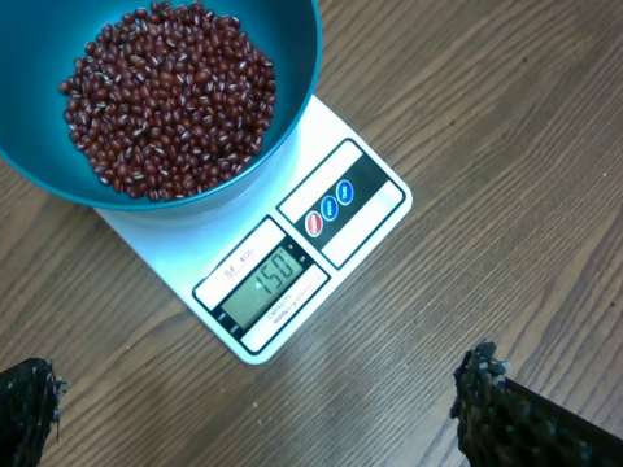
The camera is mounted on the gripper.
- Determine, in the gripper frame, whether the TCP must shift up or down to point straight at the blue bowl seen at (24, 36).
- Move the gripper up.
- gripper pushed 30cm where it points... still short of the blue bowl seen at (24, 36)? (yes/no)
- no
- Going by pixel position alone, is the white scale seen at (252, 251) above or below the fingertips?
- In the image, the white scale seen at (252, 251) is above the fingertips.
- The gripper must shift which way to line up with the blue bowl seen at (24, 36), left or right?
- I'm going with left.
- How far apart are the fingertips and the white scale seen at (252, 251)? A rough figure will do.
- That's about 16cm.
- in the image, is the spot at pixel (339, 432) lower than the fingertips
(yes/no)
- Yes.
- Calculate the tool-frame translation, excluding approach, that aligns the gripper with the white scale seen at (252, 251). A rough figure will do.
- It's 1cm to the left and 5cm down.
